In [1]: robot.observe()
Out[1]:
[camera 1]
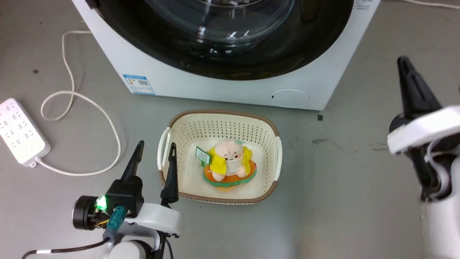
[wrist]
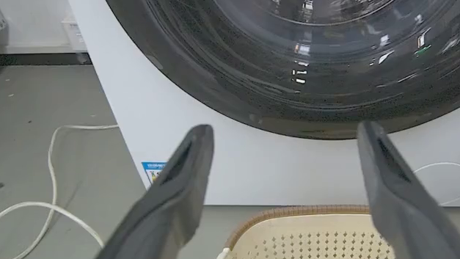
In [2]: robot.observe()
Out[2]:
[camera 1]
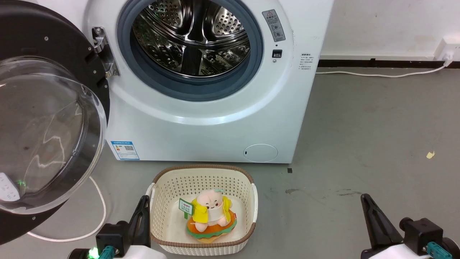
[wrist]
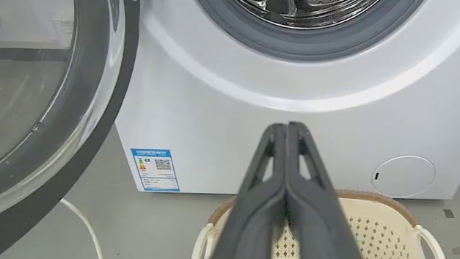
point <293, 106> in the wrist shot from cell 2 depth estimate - 549 mm
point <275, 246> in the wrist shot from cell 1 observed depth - 505 mm
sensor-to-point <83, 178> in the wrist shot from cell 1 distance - 813 mm
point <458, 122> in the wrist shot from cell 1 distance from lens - 449 mm
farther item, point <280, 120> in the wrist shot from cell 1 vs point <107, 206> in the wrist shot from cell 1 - point <107, 206> in the wrist shot from cell 1
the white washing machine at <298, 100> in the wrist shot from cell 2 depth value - 549 mm
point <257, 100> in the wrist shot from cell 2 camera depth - 553 mm
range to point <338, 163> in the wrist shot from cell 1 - 539 mm
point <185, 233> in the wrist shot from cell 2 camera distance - 673 mm
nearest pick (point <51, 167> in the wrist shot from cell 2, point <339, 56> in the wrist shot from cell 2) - point <51, 167> in the wrist shot from cell 2
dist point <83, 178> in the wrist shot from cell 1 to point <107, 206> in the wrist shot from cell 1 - 109 mm
